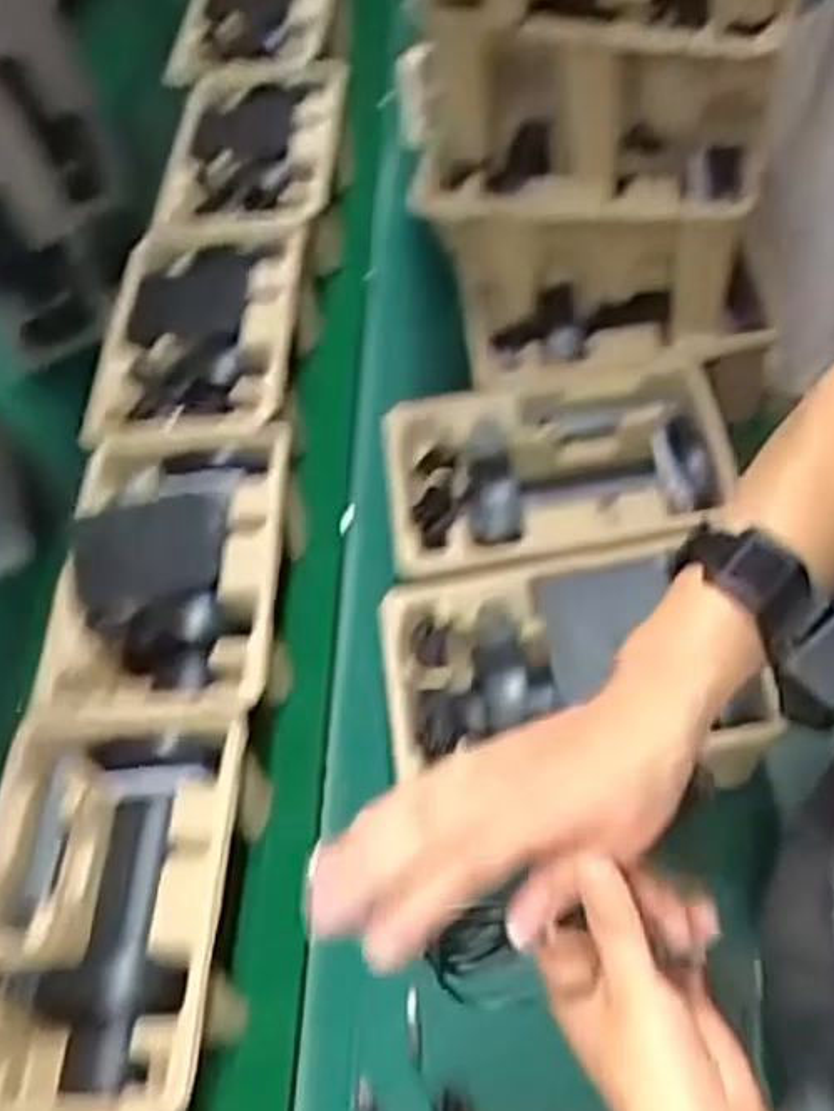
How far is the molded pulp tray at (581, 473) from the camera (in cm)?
72.3
